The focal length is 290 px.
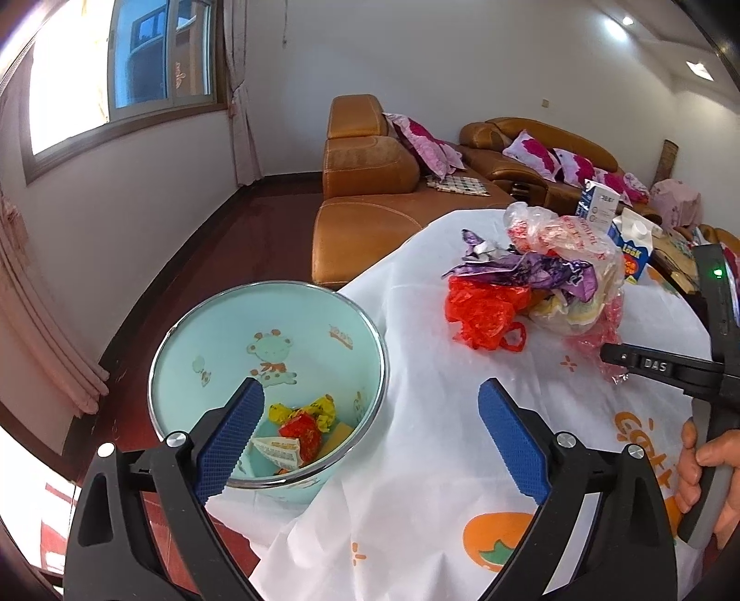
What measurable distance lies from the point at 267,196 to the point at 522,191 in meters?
2.136

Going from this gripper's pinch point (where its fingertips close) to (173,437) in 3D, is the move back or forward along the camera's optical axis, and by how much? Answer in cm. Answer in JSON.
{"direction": "back", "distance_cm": 6.8}

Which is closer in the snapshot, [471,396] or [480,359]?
[471,396]

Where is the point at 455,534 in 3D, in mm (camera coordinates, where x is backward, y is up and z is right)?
(-133, -148, 54)

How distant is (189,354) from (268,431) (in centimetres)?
18.6

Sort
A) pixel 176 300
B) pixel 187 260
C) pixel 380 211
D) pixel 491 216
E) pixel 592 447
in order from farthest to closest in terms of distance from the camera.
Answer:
pixel 187 260, pixel 176 300, pixel 380 211, pixel 491 216, pixel 592 447

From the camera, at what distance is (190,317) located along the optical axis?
25.7 centimetres

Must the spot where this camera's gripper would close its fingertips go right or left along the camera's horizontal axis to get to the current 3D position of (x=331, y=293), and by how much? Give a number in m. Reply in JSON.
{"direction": "left", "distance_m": 0.039}

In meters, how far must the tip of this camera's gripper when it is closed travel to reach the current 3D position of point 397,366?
0.085

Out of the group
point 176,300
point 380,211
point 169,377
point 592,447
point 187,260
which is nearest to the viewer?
point 592,447

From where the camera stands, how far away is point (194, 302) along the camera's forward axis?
1217mm

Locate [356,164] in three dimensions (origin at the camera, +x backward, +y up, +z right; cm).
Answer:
(-109.5, 58.2, -5.8)

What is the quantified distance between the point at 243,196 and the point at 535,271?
2499mm

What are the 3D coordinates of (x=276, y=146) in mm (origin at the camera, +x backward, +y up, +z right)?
(-2191, 1414, -848)

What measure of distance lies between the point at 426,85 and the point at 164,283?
8.314 feet

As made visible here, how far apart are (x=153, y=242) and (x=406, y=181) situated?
129.3 cm

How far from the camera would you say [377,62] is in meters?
1.804

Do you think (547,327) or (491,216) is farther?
(491,216)

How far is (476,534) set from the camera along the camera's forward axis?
0.124 m

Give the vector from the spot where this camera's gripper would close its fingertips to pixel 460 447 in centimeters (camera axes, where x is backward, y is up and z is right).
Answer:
(-2.6, -5.5, 5.6)

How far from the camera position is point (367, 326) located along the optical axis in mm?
255

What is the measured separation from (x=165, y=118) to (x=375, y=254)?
4.699 feet

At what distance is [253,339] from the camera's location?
33.4cm

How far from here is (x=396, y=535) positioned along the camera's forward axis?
150 mm

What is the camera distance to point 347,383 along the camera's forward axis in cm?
34.7

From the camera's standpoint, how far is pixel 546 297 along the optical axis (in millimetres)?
235

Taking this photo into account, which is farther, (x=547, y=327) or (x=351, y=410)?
(x=351, y=410)
